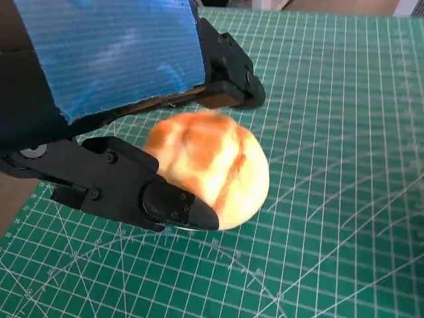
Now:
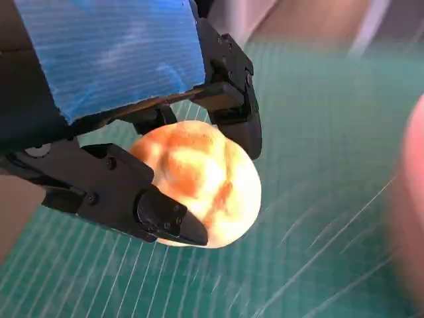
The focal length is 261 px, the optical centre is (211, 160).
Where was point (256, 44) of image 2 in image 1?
out of view
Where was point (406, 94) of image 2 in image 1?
out of view
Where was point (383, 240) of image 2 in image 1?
out of view
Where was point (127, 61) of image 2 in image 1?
on the gripper
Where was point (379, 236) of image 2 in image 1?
out of view
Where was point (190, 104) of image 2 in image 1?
hidden
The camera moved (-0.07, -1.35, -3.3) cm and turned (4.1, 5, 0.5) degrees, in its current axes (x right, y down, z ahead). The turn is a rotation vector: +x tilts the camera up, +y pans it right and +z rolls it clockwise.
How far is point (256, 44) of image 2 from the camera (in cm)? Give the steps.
Match in image 1: out of view, so can't triangulate
Depth: about 38.0 cm
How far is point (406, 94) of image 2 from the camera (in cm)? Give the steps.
Match in image 1: out of view, so can't triangulate
Depth: about 29.8 cm
